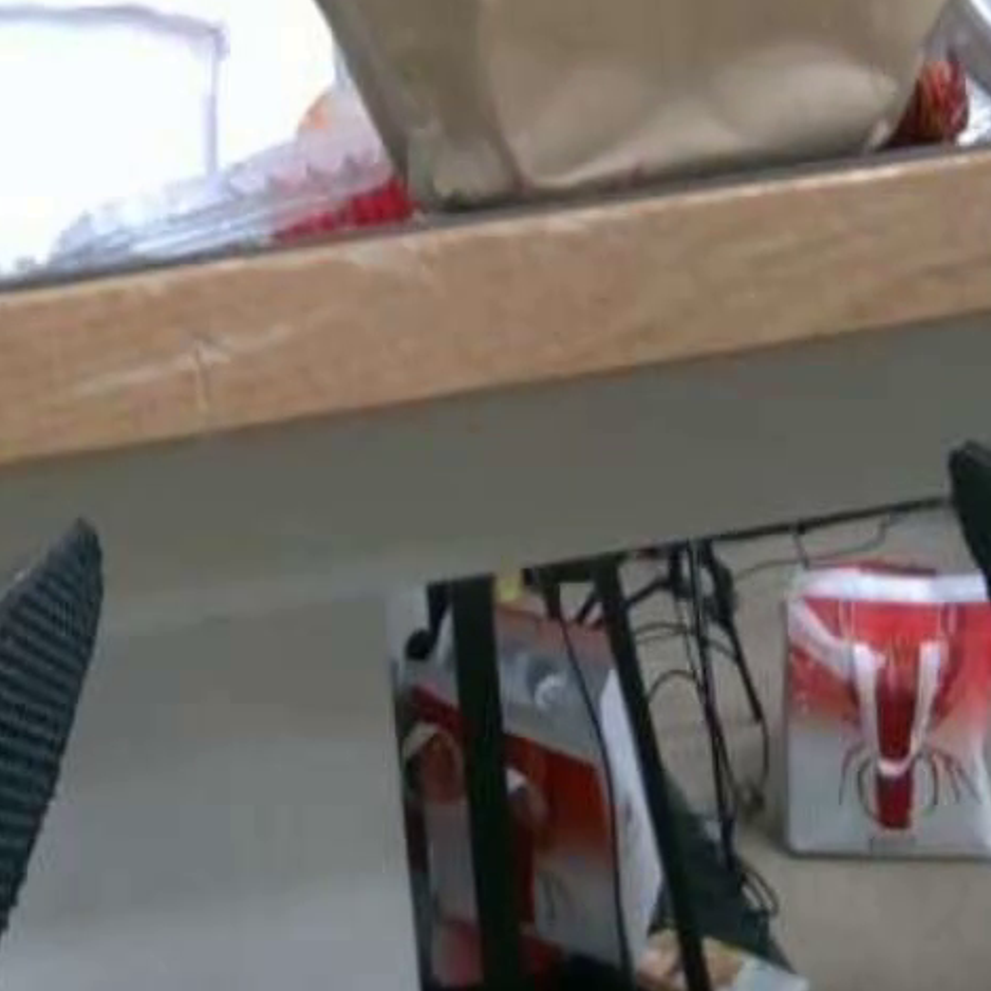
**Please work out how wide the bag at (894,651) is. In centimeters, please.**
Roughly 27.2cm

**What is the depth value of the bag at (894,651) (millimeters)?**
Roughly 1458mm

